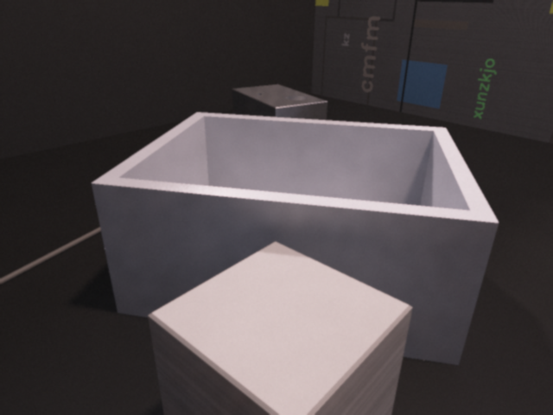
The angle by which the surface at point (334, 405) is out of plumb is 0°.
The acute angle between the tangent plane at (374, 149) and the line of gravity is 0°.
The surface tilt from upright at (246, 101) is 1°.
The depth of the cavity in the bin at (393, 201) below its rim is 7cm.
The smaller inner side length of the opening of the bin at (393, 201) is 12cm.
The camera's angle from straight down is 63°.
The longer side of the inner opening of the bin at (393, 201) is 16cm.
